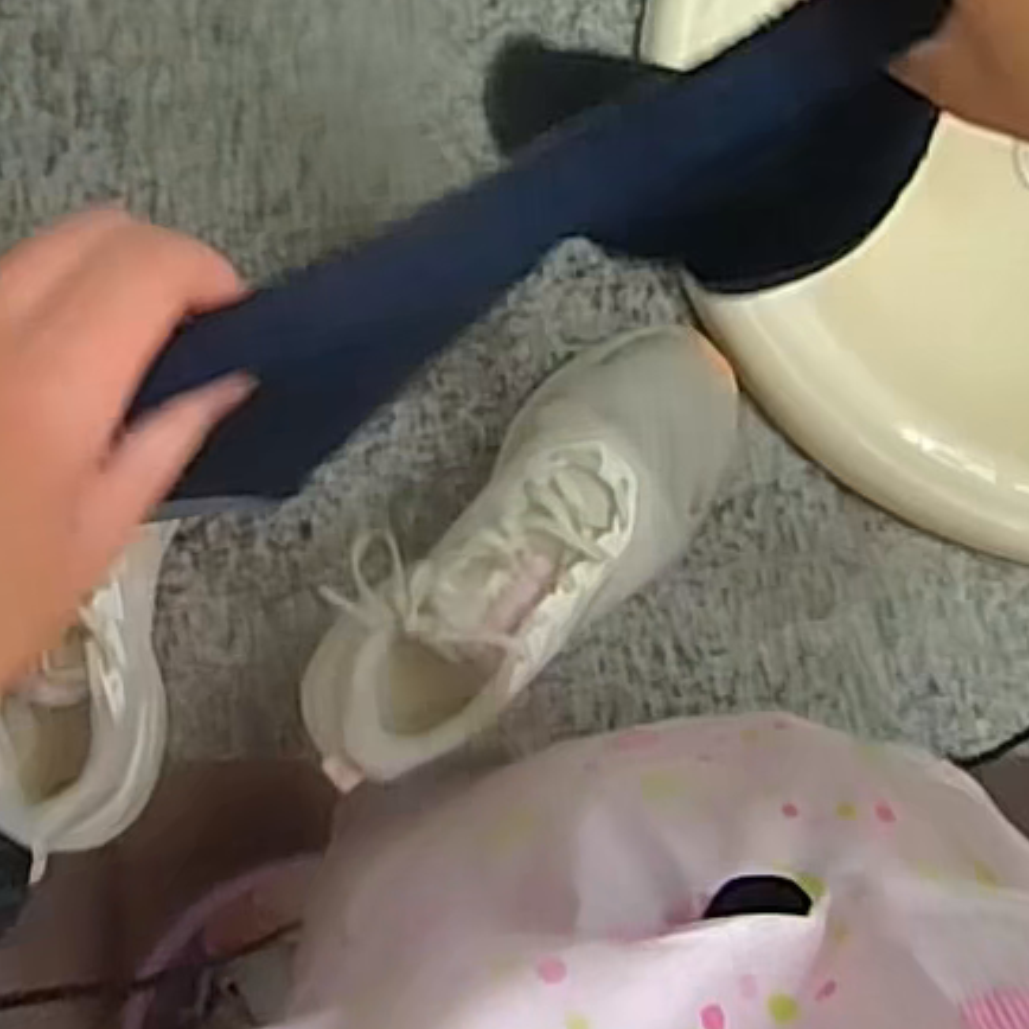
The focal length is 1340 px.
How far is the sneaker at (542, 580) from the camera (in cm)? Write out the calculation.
Opposite edges: (309, 738), (726, 362)
Actual size across the line of sight ≈ 25.3 cm
Apparent size = √((726 − 309)² + (738 − 362)²) = 561 px
Depth = focal length × actual size ÷ apparent size = 1340 × 25.3 ÷ 561 = 60.4 cm
